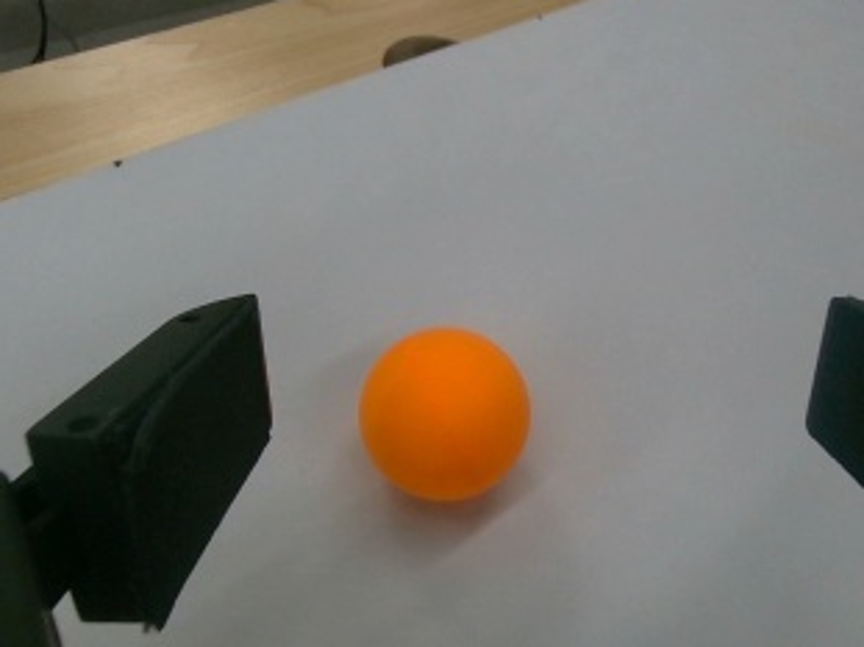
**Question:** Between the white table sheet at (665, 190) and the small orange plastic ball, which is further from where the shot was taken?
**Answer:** The white table sheet

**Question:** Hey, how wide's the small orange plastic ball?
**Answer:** 3.9cm

